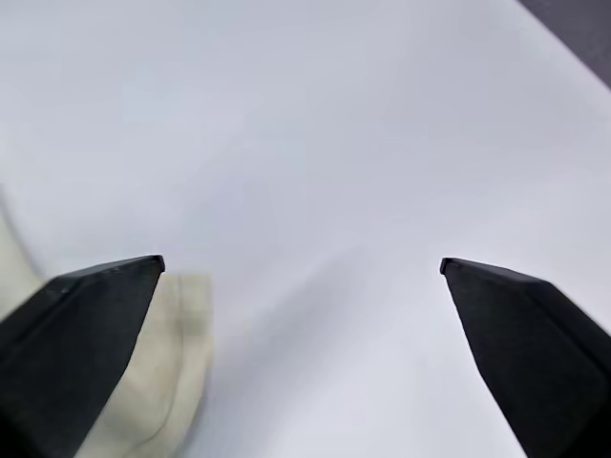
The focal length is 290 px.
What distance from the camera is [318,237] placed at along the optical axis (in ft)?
0.536

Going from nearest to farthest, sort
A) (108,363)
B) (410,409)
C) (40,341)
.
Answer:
1. (40,341)
2. (108,363)
3. (410,409)

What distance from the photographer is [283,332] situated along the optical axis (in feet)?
0.467

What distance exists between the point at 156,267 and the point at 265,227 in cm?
7.1

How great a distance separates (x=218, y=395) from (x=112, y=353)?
67 mm

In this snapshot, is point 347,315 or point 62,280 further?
point 347,315

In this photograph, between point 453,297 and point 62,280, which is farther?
point 453,297

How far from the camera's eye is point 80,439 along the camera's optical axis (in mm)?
64

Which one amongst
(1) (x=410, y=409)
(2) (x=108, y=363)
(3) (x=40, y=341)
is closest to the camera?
(3) (x=40, y=341)

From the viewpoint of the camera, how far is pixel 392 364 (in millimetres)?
143

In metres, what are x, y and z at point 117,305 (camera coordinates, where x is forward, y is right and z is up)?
(0.075, -0.049, -0.016)

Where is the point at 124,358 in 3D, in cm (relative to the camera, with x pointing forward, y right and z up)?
(8.1, -5.1, -3.2)

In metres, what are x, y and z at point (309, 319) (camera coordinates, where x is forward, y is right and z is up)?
(0.147, 0.002, -0.038)

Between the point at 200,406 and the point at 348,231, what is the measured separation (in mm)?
113

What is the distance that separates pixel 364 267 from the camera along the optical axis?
16.0 cm

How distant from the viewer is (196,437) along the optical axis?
122mm

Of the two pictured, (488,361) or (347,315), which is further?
(347,315)

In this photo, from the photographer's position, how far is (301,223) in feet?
0.541

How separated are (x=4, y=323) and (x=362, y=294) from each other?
0.134 meters

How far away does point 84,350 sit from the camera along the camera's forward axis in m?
0.063

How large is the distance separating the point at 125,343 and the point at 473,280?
3.88 inches

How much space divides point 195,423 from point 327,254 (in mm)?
100

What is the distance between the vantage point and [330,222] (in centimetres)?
16.7
